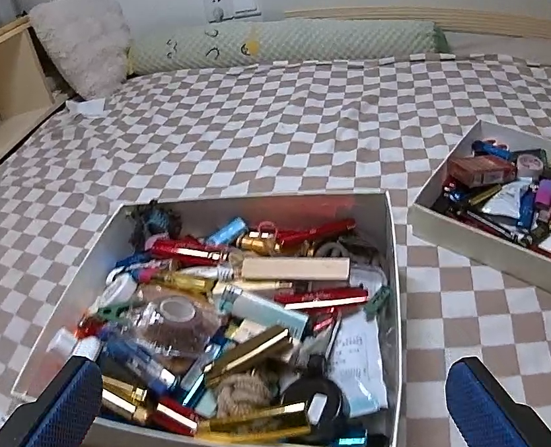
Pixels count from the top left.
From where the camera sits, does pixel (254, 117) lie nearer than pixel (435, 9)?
yes
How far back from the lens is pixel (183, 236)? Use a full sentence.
The distance from the camera to pixel (183, 236) is 43.3 centimetres.
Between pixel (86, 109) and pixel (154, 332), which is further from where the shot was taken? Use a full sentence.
Between pixel (154, 332) and pixel (86, 109), the greater distance from the camera belongs to pixel (86, 109).
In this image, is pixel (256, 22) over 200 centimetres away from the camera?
no
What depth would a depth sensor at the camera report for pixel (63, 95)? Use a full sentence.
The depth at pixel (63, 95) is 95.6 centimetres.
